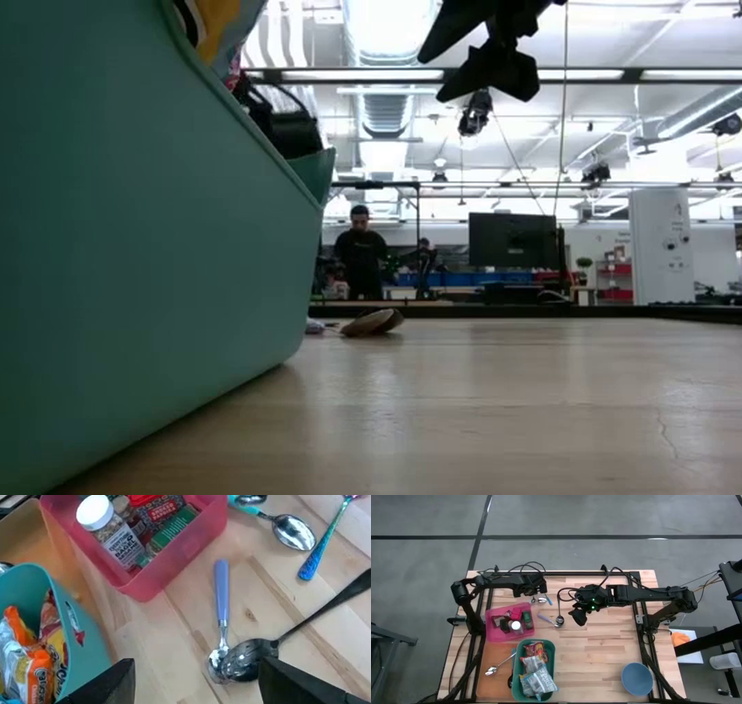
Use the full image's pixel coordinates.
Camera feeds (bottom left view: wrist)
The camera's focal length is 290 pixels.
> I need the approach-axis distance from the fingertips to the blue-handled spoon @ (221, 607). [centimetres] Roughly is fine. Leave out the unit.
25
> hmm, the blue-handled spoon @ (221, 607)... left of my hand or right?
right
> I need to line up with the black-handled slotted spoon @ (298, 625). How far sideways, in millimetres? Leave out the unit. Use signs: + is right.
127
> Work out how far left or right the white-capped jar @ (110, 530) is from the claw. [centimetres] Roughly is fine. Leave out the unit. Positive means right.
-9
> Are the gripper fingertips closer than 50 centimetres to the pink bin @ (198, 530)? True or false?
true
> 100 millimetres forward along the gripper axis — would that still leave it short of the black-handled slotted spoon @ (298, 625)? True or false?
true
